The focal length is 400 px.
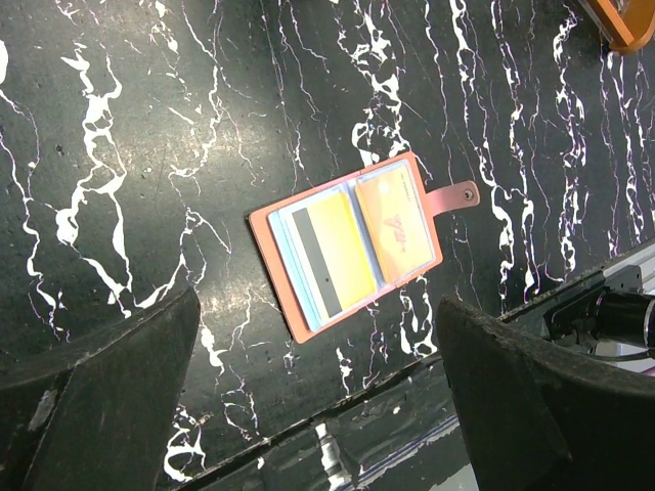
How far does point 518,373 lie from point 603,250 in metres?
0.523

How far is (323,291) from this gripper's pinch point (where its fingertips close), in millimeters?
156

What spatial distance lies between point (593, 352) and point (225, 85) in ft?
1.701

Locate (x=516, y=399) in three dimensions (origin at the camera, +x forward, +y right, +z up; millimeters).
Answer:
(87, 43, -33)

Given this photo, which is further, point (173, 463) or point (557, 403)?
point (173, 463)

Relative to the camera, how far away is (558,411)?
0.071 meters

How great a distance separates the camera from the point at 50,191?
8.97 inches

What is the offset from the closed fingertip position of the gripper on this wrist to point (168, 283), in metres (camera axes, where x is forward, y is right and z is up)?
(0.111, -0.097, -0.004)

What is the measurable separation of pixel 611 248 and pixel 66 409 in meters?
0.609

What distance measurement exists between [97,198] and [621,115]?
23.71 inches

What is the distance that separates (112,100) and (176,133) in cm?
4.0

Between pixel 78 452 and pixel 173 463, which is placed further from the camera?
pixel 173 463

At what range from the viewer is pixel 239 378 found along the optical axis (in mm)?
286

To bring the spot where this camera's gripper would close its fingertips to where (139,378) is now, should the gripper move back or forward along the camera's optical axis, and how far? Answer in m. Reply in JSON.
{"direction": "back", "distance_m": 0.047}

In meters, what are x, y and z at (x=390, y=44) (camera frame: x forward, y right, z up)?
(0.334, 0.059, 0.171)

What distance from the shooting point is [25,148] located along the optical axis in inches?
8.71

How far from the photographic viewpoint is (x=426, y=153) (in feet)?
1.172

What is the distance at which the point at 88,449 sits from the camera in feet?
0.264

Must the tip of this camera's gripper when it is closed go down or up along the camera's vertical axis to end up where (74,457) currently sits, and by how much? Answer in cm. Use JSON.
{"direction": "down", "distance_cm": 2.1}

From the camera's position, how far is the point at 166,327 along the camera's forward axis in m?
0.119

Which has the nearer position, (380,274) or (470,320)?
(470,320)

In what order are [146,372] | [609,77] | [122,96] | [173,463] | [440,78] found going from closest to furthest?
1. [146,372]
2. [122,96]
3. [173,463]
4. [440,78]
5. [609,77]

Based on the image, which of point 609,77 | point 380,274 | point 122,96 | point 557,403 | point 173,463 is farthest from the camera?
point 609,77

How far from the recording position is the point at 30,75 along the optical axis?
0.221 meters

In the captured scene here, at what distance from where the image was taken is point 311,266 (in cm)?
29.9

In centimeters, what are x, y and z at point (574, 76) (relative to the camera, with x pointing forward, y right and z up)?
(45.6, 29.3, 19.8)

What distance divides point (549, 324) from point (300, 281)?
32.2cm
